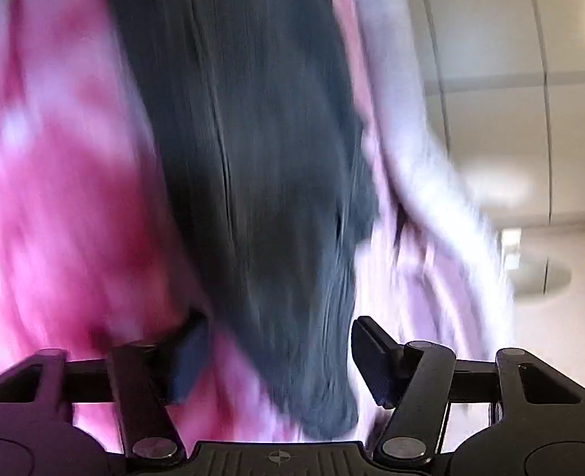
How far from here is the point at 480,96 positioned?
1.71 m

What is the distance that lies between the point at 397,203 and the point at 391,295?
0.23 metres

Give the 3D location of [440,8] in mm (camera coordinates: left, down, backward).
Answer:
(-688, -1026, -1614)

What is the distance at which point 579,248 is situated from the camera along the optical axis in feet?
5.23

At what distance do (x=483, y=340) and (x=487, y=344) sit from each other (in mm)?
18

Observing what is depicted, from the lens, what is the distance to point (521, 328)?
1307 millimetres

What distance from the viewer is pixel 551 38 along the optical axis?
59.32 inches

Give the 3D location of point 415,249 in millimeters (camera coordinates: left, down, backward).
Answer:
(-256, 27, -850)

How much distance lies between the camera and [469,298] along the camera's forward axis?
33.90 inches

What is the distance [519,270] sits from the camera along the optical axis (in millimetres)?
1603

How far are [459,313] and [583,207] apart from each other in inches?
56.99

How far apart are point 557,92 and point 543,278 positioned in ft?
2.83

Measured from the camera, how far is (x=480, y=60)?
1.65 m

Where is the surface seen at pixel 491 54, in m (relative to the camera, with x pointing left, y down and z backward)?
(-0.919, -0.817, -1.627)

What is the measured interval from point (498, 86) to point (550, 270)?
85.6 cm

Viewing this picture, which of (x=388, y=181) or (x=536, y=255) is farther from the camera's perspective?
(x=536, y=255)

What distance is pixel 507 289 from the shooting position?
89.4 cm

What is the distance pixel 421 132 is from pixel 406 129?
41 mm

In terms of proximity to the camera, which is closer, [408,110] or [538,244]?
[408,110]

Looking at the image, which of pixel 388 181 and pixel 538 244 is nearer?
pixel 388 181

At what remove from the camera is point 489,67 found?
1651 millimetres
